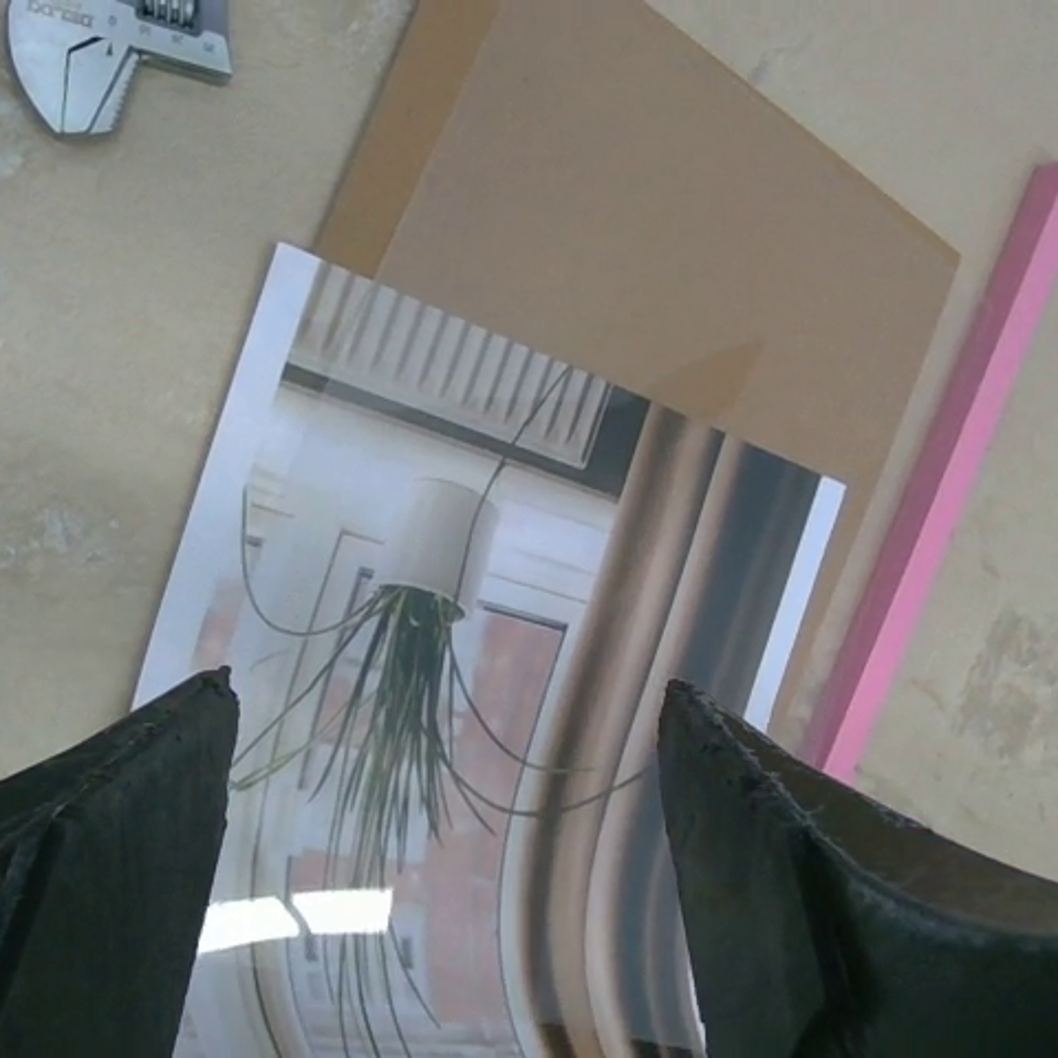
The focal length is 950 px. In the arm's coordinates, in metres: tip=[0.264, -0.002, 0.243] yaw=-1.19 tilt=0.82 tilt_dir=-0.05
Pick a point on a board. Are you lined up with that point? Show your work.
Board: at (655, 265)
Going straight down, the gripper lands at: (224, 538)
Gap right in the image: about 0.185 m
Gap up in the image: about 0.111 m
Image right, in the arm's axes = (cos(yaw), sin(yaw)) = (cos(-1.19), sin(-1.19)) = (0.372, -0.928)
Image up, in the arm's axes = (-sin(yaw), cos(yaw)) = (0.928, 0.372)
Move = gap right * image right + gap up * image up = 0.185 * (0.372, -0.928) + 0.111 * (0.928, 0.372) = (0.172, -0.130) m
New position = tip + move = (0.264, -0.002) + (0.172, -0.130) = (0.436, -0.132) m
Distance to move = sqrt(0.172^2 + (-0.130)^2) = 0.216 m
Lined up (within 0.02 m)? 0.216 >= 0.02, so no
